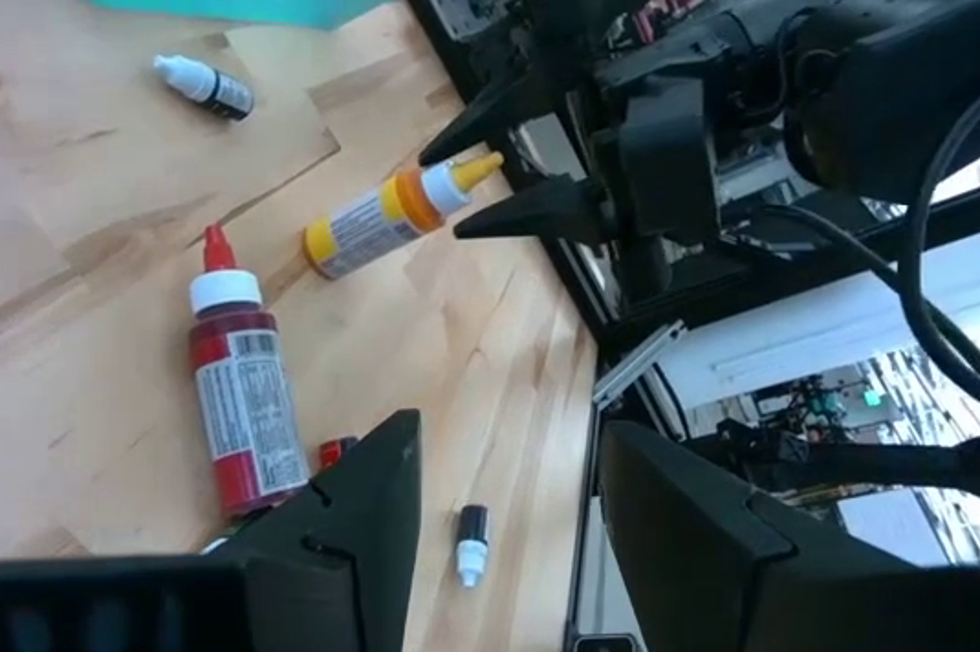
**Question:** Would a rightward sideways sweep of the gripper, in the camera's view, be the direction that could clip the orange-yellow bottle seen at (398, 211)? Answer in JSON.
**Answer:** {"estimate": "no"}

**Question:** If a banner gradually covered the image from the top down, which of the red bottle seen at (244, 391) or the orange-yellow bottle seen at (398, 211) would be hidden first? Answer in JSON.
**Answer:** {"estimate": "the orange-yellow bottle"}

